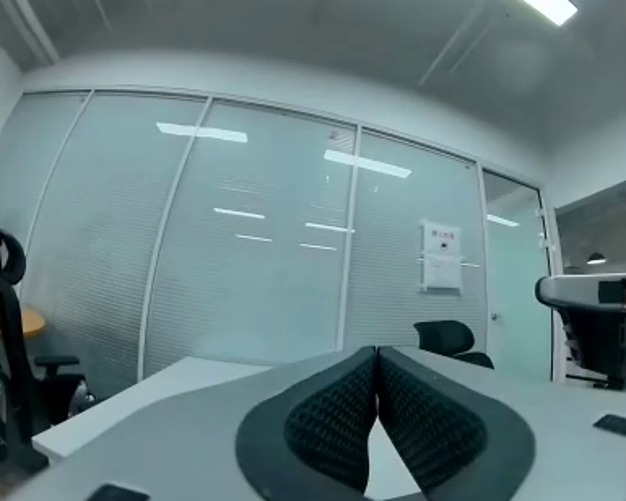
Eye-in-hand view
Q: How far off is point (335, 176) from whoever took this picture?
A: Somewhere near 164.9 cm.
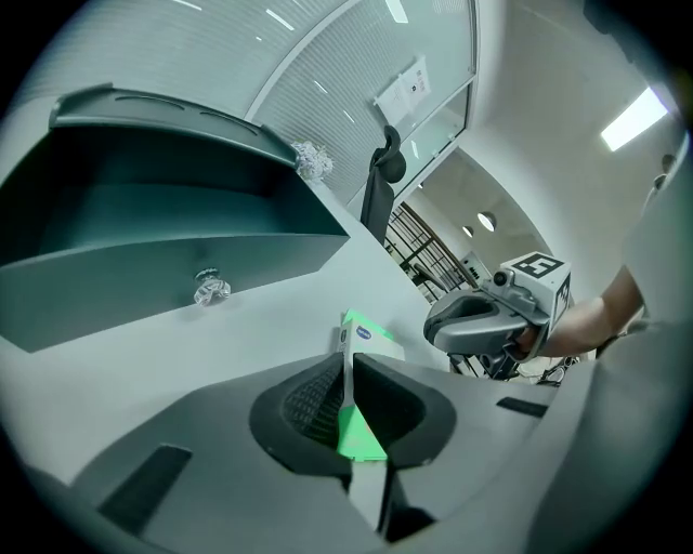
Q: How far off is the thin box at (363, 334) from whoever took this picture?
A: Somewhere near 13.6 cm.
